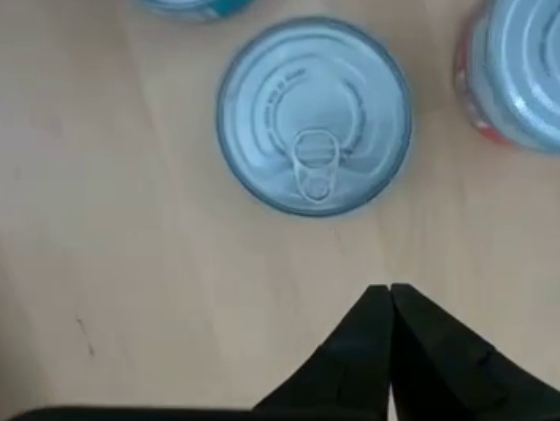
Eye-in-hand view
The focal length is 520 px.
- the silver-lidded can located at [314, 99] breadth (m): 0.085
